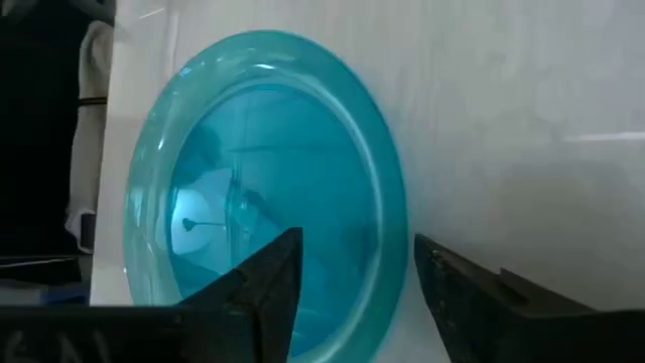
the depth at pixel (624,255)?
The camera is 0.073 meters from pixel (624,255).
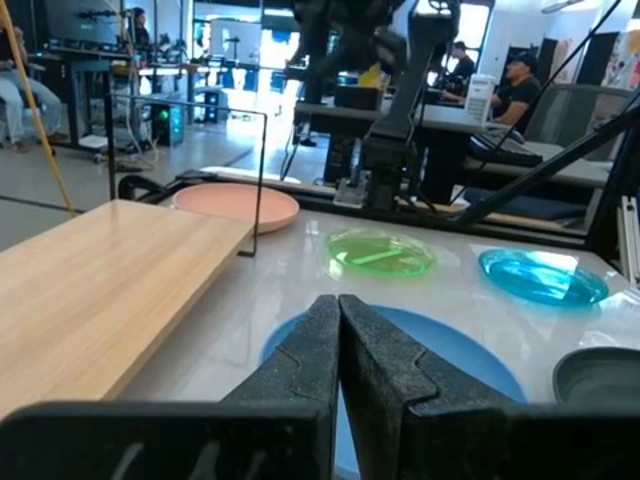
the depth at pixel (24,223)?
The camera is 2.464 meters from pixel (24,223).
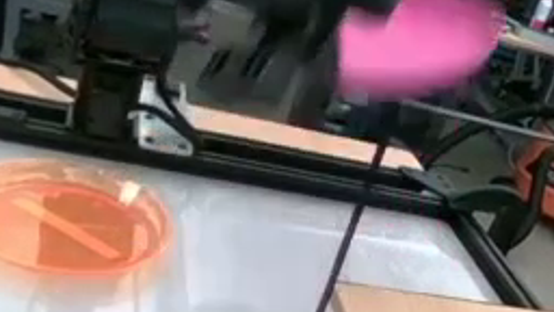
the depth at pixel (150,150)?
The camera is 0.635 meters from pixel (150,150).
